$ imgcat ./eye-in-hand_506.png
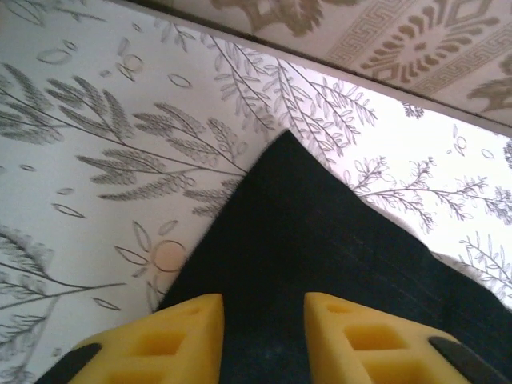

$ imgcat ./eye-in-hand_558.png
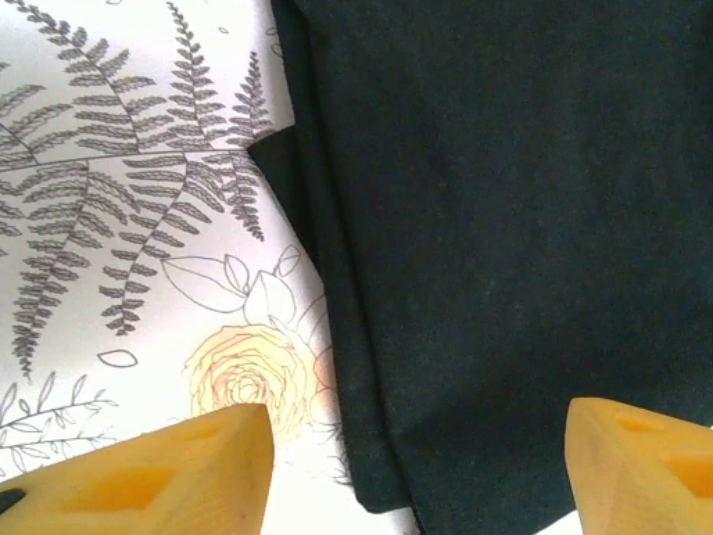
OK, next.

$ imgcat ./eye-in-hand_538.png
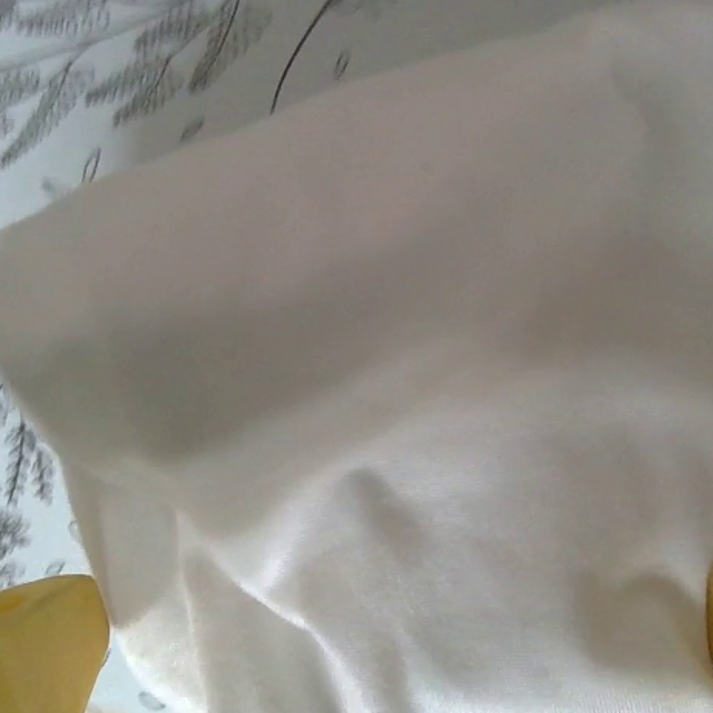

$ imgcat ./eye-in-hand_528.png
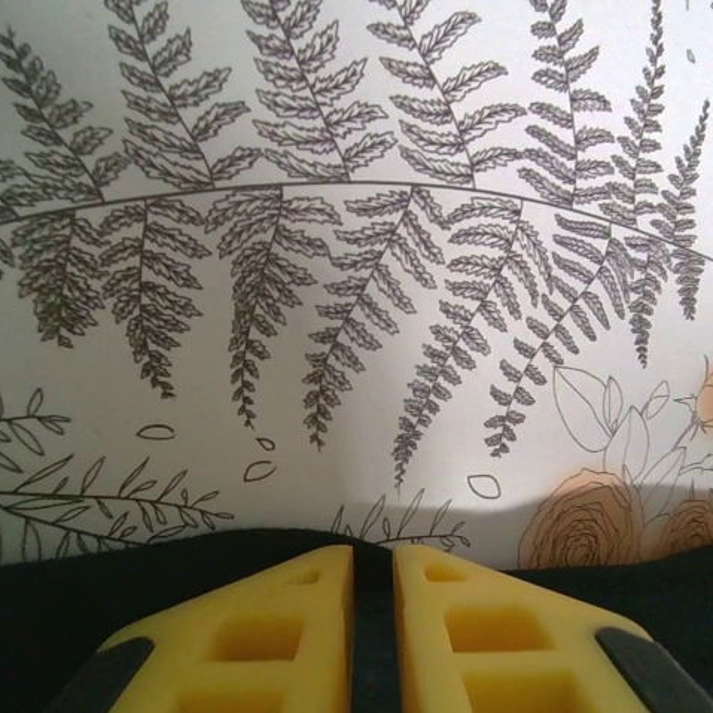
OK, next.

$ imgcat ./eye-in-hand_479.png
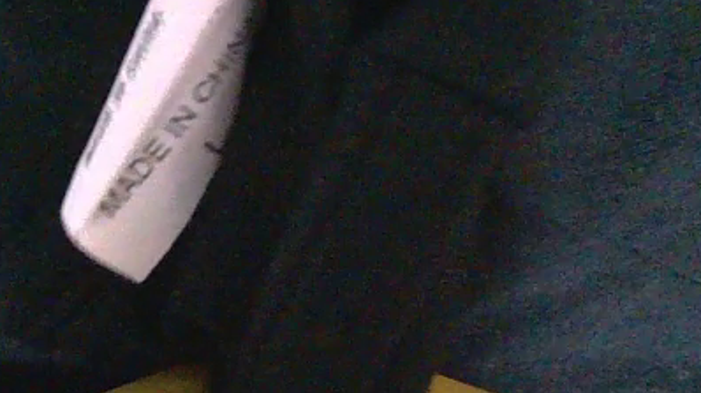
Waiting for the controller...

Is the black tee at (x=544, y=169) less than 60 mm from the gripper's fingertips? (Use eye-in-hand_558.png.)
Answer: no
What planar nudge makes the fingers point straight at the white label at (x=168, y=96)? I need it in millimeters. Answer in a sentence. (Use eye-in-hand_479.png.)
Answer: The in-plane displacement between the gripper axis and the white label at (x=168, y=96) amounts to 14 mm to the left and 42 mm up.
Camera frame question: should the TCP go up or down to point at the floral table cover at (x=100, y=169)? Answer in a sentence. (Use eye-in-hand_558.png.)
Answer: Per the wrist feed, pointing the jaws at the floral table cover at (x=100, y=169) needs a move up.
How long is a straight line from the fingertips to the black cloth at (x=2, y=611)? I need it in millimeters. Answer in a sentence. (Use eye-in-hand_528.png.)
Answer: Measured from the fingertips, the black cloth at (x=2, y=611) is 52 mm away.
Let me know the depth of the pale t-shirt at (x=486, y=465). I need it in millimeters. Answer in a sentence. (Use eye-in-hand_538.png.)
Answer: The range from the camera to the pale t-shirt at (x=486, y=465) is 96 mm.
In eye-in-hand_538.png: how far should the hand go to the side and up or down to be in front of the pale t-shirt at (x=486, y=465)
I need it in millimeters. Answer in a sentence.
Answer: To face the pale t-shirt at (x=486, y=465) head-on, the hand should translate 13 mm to the right and 17 mm up.
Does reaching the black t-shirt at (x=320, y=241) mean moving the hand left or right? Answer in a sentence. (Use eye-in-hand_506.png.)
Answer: Measured against the claw, the black t-shirt at (x=320, y=241) lies right.
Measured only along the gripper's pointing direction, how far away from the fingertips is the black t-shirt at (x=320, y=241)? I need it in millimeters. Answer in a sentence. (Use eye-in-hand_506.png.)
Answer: The remaining forward travel before the fingers are even with the black t-shirt at (x=320, y=241) is 27 mm.
